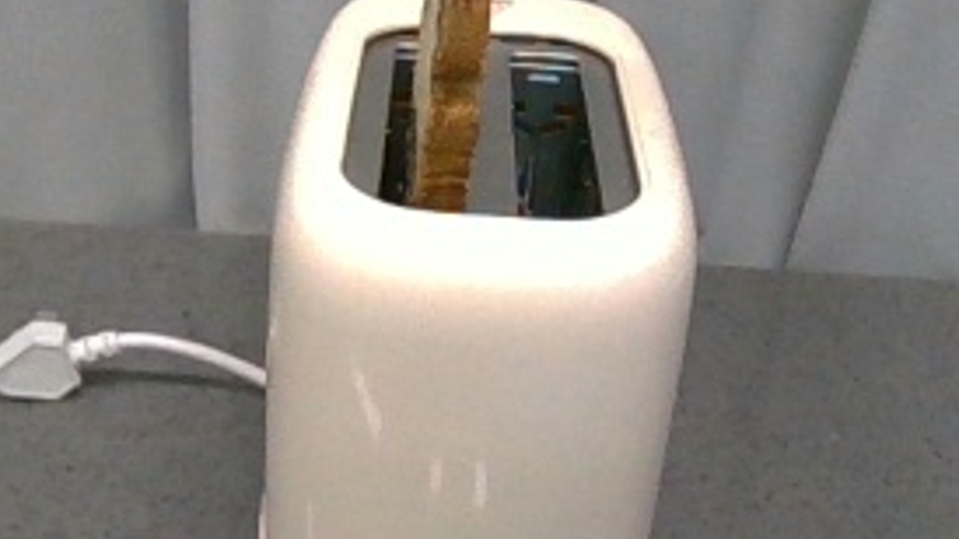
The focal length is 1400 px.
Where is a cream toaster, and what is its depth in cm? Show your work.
Location: (477, 351)
Edges: (272, 312), (684, 336)
Size in the image = √((684 − 272)² + (336 − 312)²) = 413 px
Actual size ≈ 12.4 cm
Depth = focal length × actual size / size in the image = 1400 × 12.4 / 413 = 42.0 cm
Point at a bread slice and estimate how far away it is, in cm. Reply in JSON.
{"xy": [460, 47], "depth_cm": 38.8}
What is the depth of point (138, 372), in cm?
61.5
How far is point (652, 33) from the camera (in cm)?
65.4
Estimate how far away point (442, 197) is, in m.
0.410
